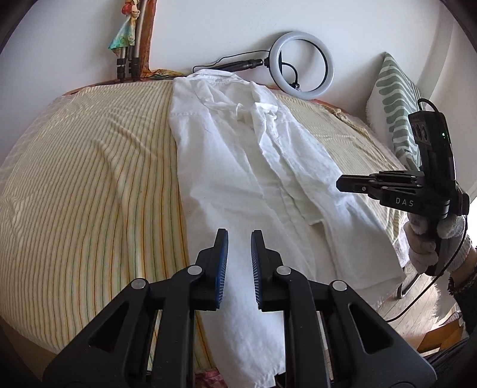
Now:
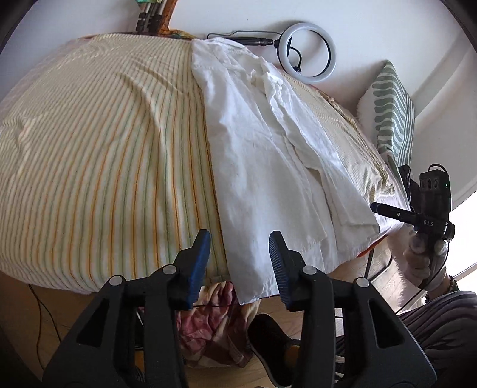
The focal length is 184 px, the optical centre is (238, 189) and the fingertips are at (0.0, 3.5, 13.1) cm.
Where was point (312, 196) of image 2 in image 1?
[316, 268]
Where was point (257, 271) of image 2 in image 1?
[247, 372]
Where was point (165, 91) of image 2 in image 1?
[137, 158]
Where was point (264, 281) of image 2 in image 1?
[256, 380]
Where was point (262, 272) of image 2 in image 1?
[252, 373]
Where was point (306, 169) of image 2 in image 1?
[309, 227]
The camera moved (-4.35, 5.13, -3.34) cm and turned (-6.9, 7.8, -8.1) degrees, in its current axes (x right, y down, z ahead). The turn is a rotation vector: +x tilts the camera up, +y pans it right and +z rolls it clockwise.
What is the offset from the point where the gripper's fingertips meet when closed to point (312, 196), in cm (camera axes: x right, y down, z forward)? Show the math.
Match in image 1: (316, 268)
Lens distortion: too large to triangulate
Estimated depth: about 19.8 cm
Right of the camera: about 8.5 cm
Down from the camera: about 0.8 cm
From the fingertips = (right, down, depth) - fingertips = (8.5, 0.8, 19.8) - (0.0, 3.5, 13.1) = (8.5, -2.7, 6.7) cm
Is that point where the fingertips would close? no
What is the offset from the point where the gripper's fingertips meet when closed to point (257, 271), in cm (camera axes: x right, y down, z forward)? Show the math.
Match in image 1: (247, 372)
Lens distortion: too large to triangulate
Estimated depth: about 12.9 cm
Right of the camera: about 1.4 cm
Down from the camera: about 6.2 cm
From the fingertips = (right, down, depth) - fingertips = (1.4, 6.2, 12.9) - (0.0, 3.5, 13.1) = (1.4, 2.7, -0.2) cm
Is that point where the fingertips would close? no
